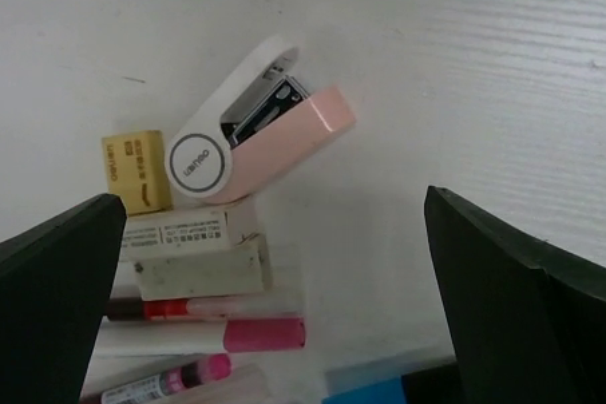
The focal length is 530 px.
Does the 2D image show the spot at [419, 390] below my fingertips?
Yes.
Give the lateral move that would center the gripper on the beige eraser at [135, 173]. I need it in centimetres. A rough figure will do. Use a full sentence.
To line the gripper up with the beige eraser at [135, 173], it needs to move 6 centimetres to the left.
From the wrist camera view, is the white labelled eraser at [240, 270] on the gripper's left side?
yes
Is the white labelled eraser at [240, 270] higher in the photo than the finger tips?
No.
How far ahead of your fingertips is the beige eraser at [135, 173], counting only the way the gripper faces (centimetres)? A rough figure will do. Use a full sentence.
The approach depth from the fingertips to the beige eraser at [135, 173] is about 4 centimetres.
